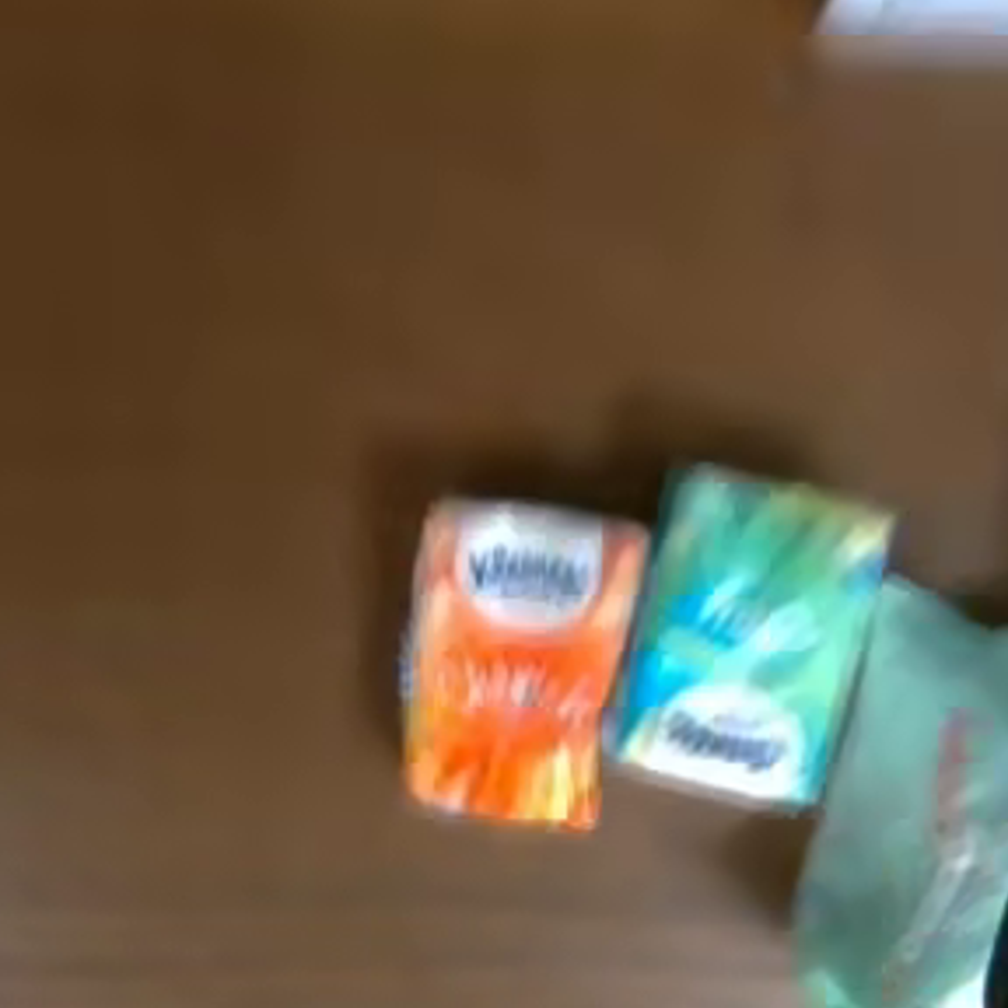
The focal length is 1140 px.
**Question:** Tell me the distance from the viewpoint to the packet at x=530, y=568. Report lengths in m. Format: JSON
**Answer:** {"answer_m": 0.272}

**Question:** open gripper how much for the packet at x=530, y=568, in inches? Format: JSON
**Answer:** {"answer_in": 1.9}

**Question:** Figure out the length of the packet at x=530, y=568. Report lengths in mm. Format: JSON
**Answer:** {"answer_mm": 75}

